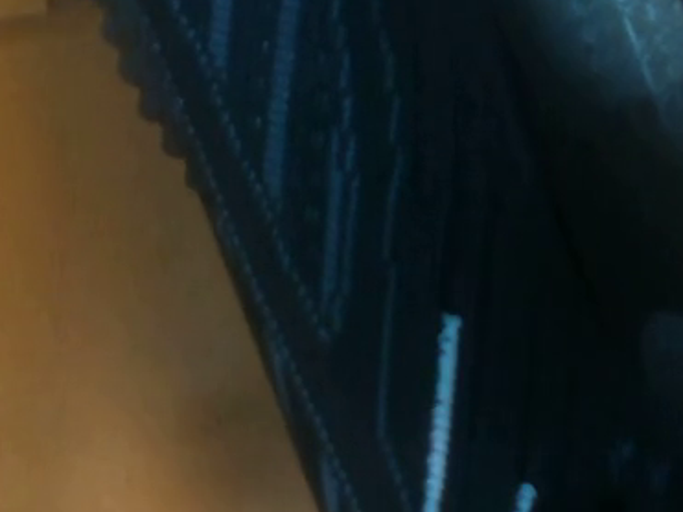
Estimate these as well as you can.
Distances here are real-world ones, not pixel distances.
> need distance pixel column 26, row 349 to pixel column 382, row 428
A rough figure will do.
~15cm
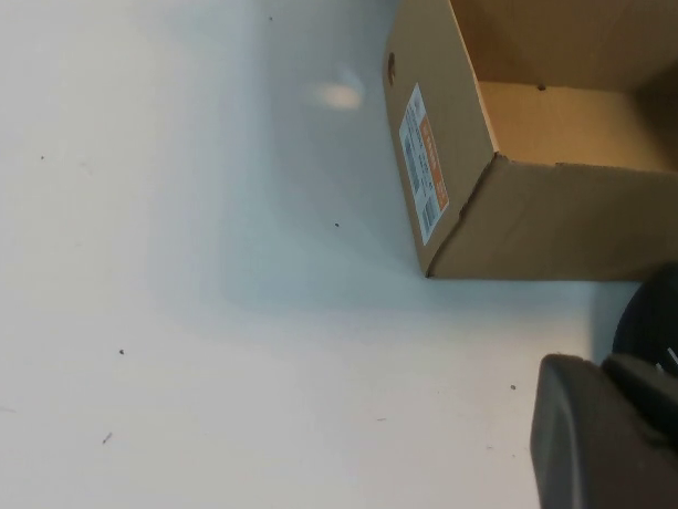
> need distance pixel column 75, row 422 to pixel column 298, row 18
A rough figure will do.
~38cm
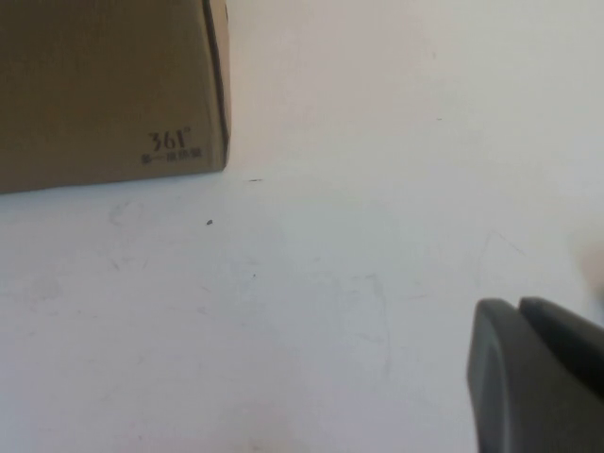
> need distance pixel column 248, row 36 to pixel column 314, row 275
A rough figure will do.
~31cm
